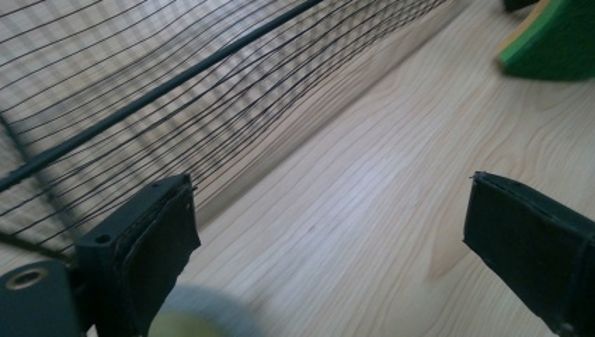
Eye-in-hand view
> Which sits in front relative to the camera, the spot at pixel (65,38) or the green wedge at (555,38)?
The green wedge at (555,38).
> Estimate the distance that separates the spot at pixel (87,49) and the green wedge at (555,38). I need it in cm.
34.7 cm.
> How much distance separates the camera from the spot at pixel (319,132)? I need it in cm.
21.0 cm.
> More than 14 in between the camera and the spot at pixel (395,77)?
No.
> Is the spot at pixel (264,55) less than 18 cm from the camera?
No.
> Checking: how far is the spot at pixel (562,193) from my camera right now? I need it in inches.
7.3 in.
